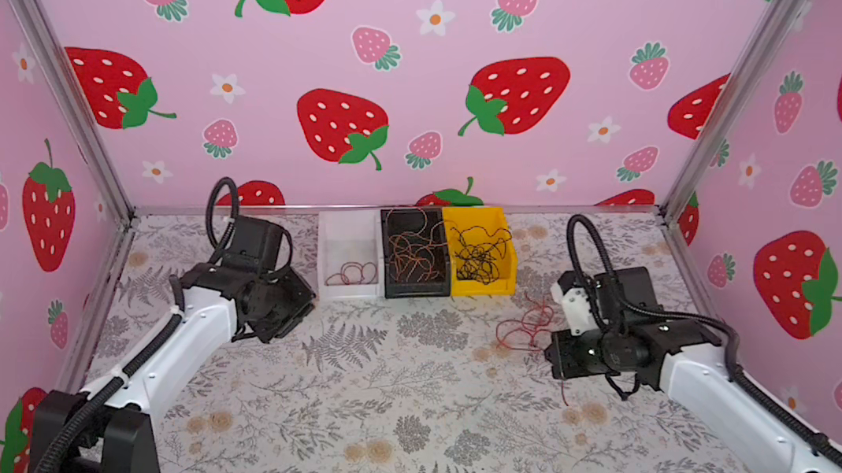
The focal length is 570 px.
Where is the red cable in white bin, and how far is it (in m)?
(348, 272), 1.111 m
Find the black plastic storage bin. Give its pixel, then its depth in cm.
(413, 242), 113.7 cm
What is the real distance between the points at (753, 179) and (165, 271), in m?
1.104
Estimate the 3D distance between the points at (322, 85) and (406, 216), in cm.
30.7
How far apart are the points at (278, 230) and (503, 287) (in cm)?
50.0
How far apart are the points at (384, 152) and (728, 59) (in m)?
0.636
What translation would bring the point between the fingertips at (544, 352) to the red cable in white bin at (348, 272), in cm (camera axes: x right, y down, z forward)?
-31.0, -12.0, 22.5
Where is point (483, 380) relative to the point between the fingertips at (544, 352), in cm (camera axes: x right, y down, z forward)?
-7.5, 6.3, 9.7
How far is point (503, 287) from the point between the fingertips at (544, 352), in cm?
20.2
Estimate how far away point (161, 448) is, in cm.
91.1
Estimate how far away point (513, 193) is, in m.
1.252
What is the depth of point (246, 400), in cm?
96.2
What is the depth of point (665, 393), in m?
0.604
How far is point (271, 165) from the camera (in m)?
1.191
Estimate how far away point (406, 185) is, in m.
1.224
